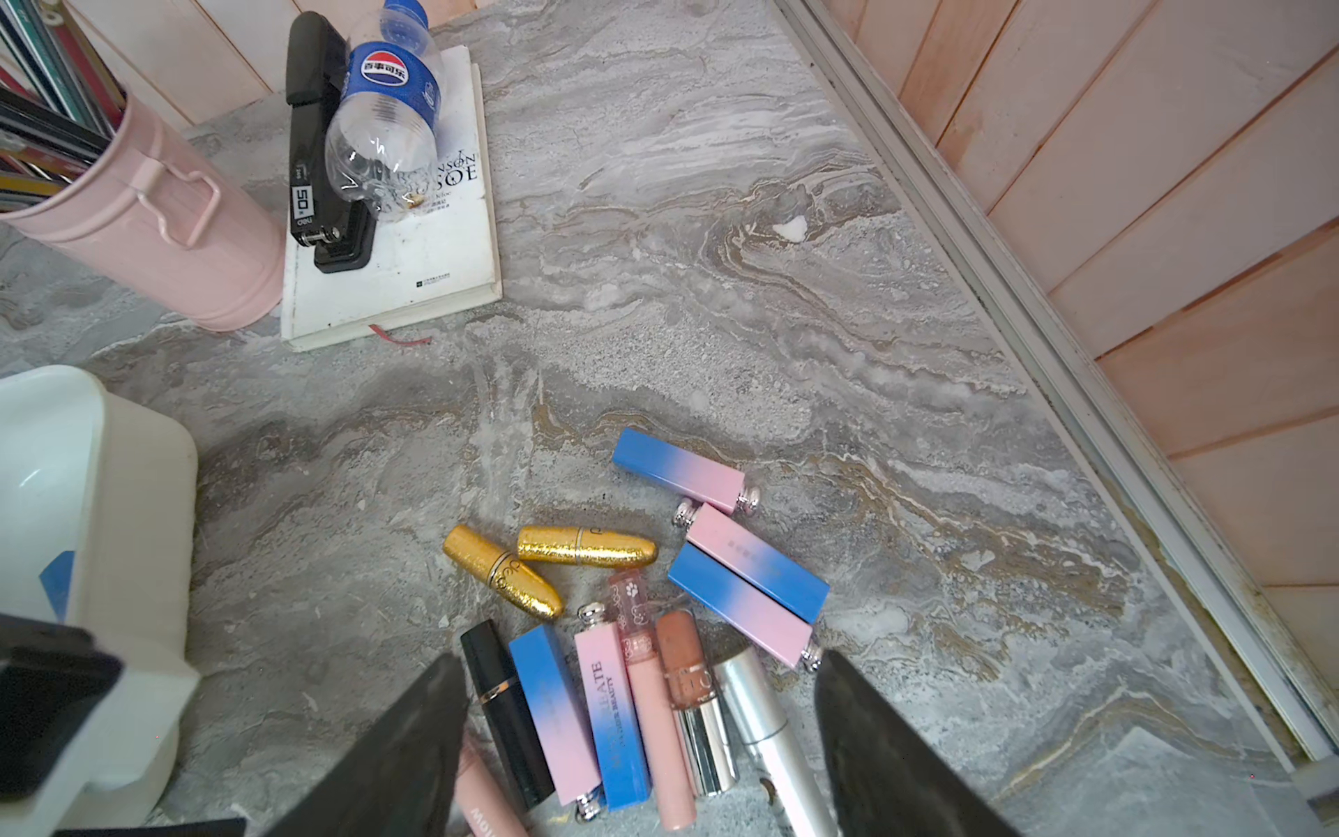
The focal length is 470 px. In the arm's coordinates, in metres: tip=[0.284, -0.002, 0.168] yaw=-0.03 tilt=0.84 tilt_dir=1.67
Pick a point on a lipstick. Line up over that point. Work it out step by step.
Lipstick: pixel (699, 719)
Where the gripper would land: (688, 638)
Offset right in the picture ≈ 0.005 m
Offset up in the picture ≈ -0.032 m
Picture right, in the arm's axes = (cos(yaw), sin(yaw)) = (cos(-0.03), sin(-0.03)) = (1.000, -0.030)
Picture up, in the arm's axes = (-sin(yaw), cos(yaw)) = (0.030, 1.000)
Move = offset right * picture right + offset up * picture up = 0.005 * (1.000, -0.030) + (-0.032) * (0.030, 1.000) = (0.004, -0.032) m
Goal = tip + move = (0.284, -0.002) + (0.004, -0.032) = (0.288, -0.034) m
Distance to move = sqrt(0.004^2 + (-0.032)^2) = 0.032 m
Lined up to begin with (within 0.02 m)? 0.032 >= 0.02, so no
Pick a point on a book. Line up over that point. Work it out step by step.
Book: pixel (429, 274)
Where the gripper would land: (688, 638)
Offset right in the picture ≈ -0.166 m
Offset up in the picture ≈ 0.206 m
Picture right, in the arm's axes = (cos(yaw), sin(yaw)) = (cos(-0.03), sin(-0.03)) = (1.000, -0.030)
Picture up, in the arm's axes = (-sin(yaw), cos(yaw)) = (0.030, 1.000)
Move = offset right * picture right + offset up * picture up = -0.166 * (1.000, -0.030) + 0.206 * (0.030, 1.000) = (-0.160, 0.211) m
Goal = tip + move = (0.284, -0.002) + (-0.160, 0.211) = (0.124, 0.209) m
Distance to move = sqrt((-0.160)^2 + 0.211^2) = 0.265 m
Lined up to begin with (within 0.02 m)? 0.265 >= 0.02, so no
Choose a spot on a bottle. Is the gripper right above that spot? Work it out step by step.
Bottle: pixel (379, 137)
Where the gripper would land: (688, 638)
Offset right in the picture ≈ -0.177 m
Offset up in the picture ≈ 0.261 m
Picture right, in the arm's axes = (cos(yaw), sin(yaw)) = (cos(-0.03), sin(-0.03)) = (1.000, -0.030)
Picture up, in the arm's axes = (-sin(yaw), cos(yaw)) = (0.030, 1.000)
Move = offset right * picture right + offset up * picture up = -0.177 * (1.000, -0.030) + 0.261 * (0.030, 1.000) = (-0.169, 0.266) m
Goal = tip + move = (0.284, -0.002) + (-0.169, 0.266) = (0.115, 0.264) m
Distance to move = sqrt((-0.169)^2 + 0.266^2) = 0.315 m
Lined up (within 0.02 m)? 0.315 >= 0.02, so no
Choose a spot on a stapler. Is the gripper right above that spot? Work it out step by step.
Stapler: pixel (332, 224)
Where the gripper would land: (688, 638)
Offset right in the picture ≈ -0.220 m
Offset up in the picture ≈ 0.226 m
Picture right, in the arm's axes = (cos(yaw), sin(yaw)) = (cos(-0.03), sin(-0.03)) = (1.000, -0.030)
Picture up, in the arm's axes = (-sin(yaw), cos(yaw)) = (0.030, 1.000)
Move = offset right * picture right + offset up * picture up = -0.220 * (1.000, -0.030) + 0.226 * (0.030, 1.000) = (-0.213, 0.233) m
Goal = tip + move = (0.284, -0.002) + (-0.213, 0.233) = (0.071, 0.231) m
Distance to move = sqrt((-0.213)^2 + 0.233^2) = 0.316 m
Lined up (within 0.02 m)? 0.316 >= 0.02, so no
